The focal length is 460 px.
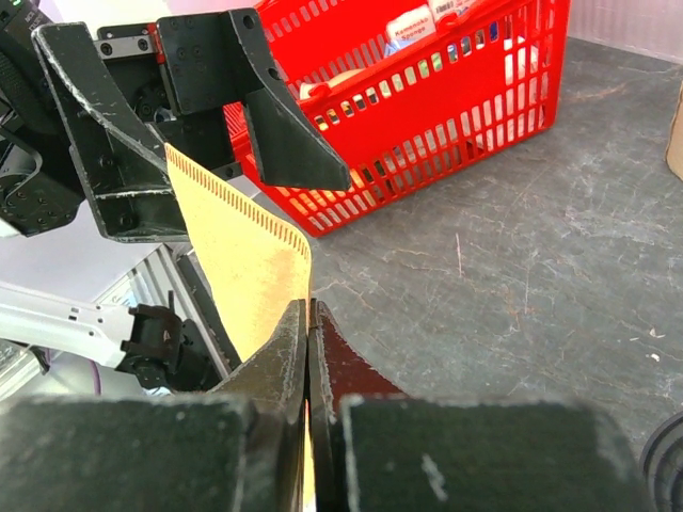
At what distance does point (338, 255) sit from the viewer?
677mm

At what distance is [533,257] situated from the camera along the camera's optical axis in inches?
22.02

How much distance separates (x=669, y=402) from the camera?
0.43 meters

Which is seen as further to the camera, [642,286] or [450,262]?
[450,262]

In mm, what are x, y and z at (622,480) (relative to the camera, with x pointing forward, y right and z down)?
(31, 19, 15)

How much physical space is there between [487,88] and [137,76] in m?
0.43

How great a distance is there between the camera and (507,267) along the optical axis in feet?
1.85

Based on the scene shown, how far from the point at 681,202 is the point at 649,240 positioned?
59mm

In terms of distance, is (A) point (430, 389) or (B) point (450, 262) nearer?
(A) point (430, 389)

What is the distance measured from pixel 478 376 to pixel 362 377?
45.9 cm

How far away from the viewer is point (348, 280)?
0.65 metres

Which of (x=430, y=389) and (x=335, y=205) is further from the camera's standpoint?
(x=335, y=205)

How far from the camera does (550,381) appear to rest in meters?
0.48

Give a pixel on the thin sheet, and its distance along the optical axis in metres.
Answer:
(242,251), 0.151 metres

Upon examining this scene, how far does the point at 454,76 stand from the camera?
52.6 centimetres

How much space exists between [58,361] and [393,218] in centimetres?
64.7

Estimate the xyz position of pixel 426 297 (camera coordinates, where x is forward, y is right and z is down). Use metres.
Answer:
(0.585, 0.106, 0.052)

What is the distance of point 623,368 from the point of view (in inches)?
18.07
